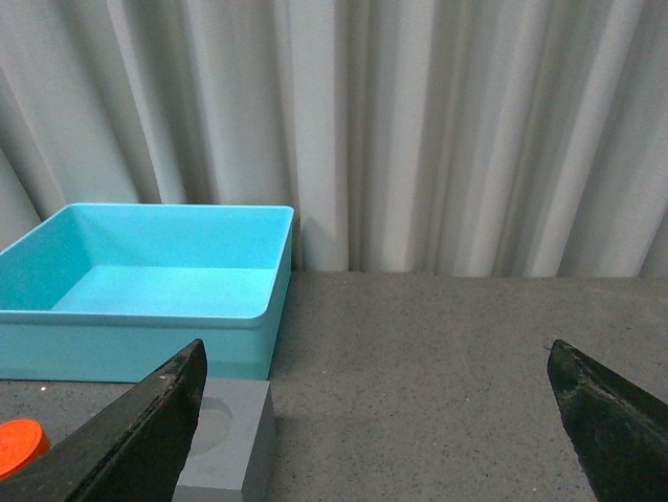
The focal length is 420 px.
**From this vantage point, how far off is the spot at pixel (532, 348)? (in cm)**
48.8

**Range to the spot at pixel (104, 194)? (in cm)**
58.8

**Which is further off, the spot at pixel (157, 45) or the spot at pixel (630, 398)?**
spot at pixel (157, 45)

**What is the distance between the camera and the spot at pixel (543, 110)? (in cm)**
54.0

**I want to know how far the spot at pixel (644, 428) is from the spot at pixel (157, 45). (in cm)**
58.2

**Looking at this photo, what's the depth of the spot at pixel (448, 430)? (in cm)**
39.0

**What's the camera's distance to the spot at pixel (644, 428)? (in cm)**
7.1

